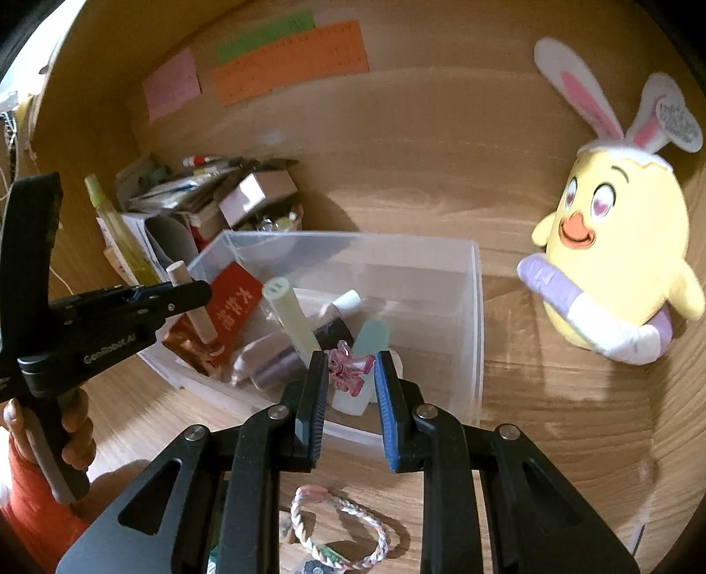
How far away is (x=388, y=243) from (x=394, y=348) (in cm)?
8.9

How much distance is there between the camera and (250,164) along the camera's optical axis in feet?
0.96

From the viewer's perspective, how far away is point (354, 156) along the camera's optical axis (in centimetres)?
28.5

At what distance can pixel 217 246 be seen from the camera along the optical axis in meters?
0.27

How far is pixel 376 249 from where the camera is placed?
231 mm

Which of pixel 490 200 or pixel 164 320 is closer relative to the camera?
pixel 164 320

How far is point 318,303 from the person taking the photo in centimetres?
28.3

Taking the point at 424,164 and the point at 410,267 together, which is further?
the point at 424,164

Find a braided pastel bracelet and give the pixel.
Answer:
[339, 527]

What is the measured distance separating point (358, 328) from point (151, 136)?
49.9 centimetres

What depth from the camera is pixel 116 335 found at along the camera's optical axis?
0.09 metres

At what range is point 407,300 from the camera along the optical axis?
26.2cm

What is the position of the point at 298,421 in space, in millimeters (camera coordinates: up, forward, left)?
(-38, 73, 15)

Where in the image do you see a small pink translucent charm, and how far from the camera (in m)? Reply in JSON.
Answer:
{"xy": [348, 373], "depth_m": 0.141}

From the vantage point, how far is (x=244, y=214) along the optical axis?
0.975 ft

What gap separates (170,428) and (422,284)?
275 millimetres

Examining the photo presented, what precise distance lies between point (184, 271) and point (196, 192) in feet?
0.49

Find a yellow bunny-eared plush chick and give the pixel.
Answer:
[618,261]

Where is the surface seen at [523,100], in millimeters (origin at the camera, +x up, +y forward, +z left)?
(184, 171, -169)

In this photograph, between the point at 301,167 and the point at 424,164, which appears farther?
the point at 301,167
